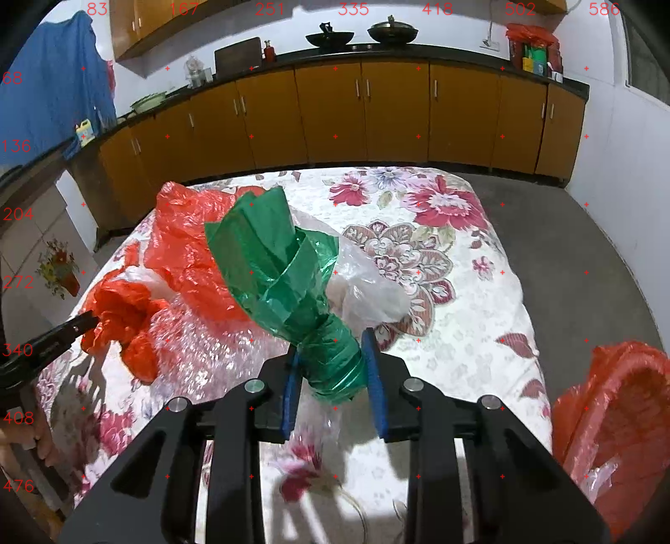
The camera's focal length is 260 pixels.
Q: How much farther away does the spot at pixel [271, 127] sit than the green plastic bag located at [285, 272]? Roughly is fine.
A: about 1311 mm
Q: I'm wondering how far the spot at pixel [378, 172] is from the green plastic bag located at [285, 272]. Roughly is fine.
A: about 318 mm
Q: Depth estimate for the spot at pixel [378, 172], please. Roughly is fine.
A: about 348 mm
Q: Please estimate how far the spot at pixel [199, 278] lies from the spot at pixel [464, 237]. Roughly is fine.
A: about 239 mm
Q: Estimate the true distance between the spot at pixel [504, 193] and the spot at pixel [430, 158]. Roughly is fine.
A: about 502 mm
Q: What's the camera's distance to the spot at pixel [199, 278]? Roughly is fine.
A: about 133 mm
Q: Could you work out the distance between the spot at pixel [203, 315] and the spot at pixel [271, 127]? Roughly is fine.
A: about 1582 mm
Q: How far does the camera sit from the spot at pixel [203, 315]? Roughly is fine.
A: about 133 mm
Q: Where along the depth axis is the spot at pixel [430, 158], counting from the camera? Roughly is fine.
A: about 1398 mm
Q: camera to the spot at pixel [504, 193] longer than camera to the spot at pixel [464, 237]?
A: yes
